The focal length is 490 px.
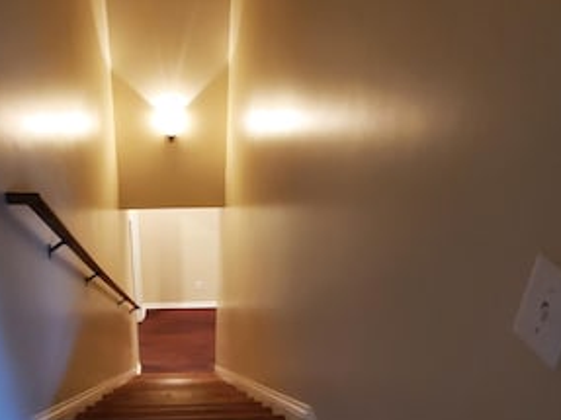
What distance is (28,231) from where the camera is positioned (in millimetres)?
1581

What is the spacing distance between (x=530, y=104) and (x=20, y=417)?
5.32ft

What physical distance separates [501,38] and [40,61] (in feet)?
5.46

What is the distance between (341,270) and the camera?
1.43 m

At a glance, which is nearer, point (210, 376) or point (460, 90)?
point (460, 90)

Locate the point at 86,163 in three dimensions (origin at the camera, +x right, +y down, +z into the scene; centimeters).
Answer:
(-119, -29, 281)

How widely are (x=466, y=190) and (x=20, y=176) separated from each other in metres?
1.34

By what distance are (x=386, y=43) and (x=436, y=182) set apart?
0.35 meters

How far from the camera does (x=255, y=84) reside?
2.91 metres

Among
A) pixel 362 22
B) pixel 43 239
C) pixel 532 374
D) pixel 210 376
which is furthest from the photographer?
pixel 210 376

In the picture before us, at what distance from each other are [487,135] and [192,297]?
20.1ft

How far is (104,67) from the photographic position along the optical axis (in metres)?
3.50

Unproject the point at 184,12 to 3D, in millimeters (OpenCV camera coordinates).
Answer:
(-755, -1482, 3634)

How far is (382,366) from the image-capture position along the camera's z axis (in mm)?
1158

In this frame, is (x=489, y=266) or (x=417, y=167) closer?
(x=489, y=266)

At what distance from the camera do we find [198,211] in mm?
6252

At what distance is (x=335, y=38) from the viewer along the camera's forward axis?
4.67ft

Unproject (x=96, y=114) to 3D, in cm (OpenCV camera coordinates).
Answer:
(-128, -66, 319)

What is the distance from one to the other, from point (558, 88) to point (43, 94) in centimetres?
178

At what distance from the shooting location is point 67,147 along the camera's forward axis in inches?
90.3

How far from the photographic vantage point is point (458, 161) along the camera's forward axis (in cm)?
83

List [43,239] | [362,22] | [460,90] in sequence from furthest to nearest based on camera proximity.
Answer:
[43,239] > [362,22] > [460,90]

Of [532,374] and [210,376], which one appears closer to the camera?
[532,374]
